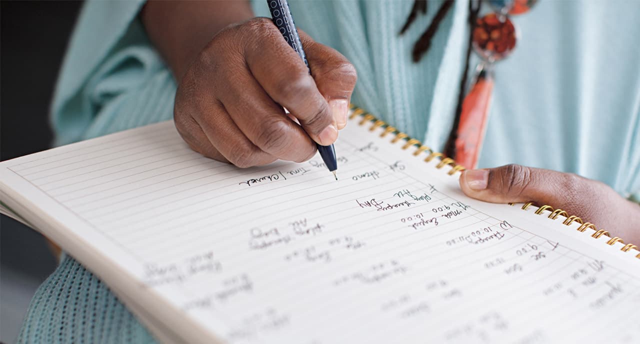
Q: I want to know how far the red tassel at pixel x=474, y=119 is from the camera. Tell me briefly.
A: The camera is 16.0 in from the red tassel at pixel x=474, y=119.
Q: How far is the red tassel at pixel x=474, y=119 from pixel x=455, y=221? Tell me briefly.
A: That's roughly 4.6 in.
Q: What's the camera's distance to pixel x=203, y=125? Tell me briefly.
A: Looks like 12.5 in.
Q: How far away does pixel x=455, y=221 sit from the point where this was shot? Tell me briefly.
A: That's 12.1 in.
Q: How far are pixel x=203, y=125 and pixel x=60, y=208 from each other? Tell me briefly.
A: 2.8 in or so.
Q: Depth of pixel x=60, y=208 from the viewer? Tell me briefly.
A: Roughly 11.1 in from the viewpoint.
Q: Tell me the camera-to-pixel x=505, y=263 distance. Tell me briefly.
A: Its depth is about 11.2 in.
